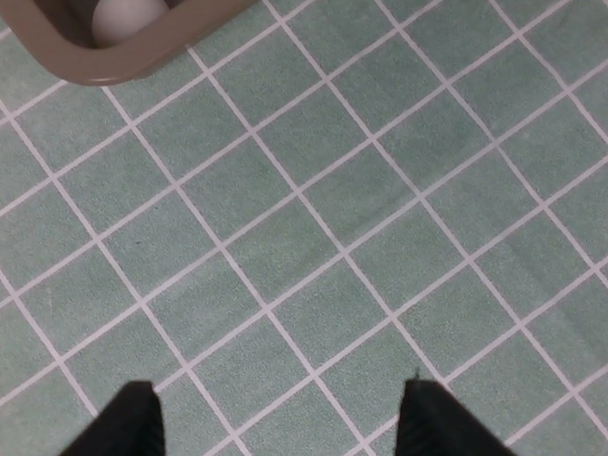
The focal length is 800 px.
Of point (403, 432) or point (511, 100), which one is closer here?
point (403, 432)

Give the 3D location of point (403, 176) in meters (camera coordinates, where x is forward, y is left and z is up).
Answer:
(0.397, -0.049, 0.025)

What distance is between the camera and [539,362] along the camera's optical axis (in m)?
0.38

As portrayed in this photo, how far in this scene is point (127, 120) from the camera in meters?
0.40

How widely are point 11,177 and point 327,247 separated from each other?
0.523ft

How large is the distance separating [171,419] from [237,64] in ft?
0.59

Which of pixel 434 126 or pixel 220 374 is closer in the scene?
pixel 220 374

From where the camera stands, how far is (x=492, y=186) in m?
0.40

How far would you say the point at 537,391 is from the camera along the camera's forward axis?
1.246 feet

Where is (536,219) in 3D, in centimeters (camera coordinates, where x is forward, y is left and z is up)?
(39.7, -11.3, 0.4)

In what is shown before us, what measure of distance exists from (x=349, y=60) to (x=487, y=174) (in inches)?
3.53

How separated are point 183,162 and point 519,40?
18.2cm

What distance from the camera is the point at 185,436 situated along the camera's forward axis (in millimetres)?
367

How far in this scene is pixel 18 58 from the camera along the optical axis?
1.313ft

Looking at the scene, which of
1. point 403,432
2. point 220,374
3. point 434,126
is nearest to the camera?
point 403,432

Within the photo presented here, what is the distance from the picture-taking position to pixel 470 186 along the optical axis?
398mm

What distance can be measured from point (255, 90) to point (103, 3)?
0.276 feet

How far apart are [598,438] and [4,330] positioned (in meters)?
0.28

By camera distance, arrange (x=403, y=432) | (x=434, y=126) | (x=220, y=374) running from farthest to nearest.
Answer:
(x=434, y=126)
(x=220, y=374)
(x=403, y=432)

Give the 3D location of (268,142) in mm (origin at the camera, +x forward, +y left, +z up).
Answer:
(397, 18, 43)

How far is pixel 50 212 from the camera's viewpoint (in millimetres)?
385

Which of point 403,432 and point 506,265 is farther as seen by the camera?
point 506,265

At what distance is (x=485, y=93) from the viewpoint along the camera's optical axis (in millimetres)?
409
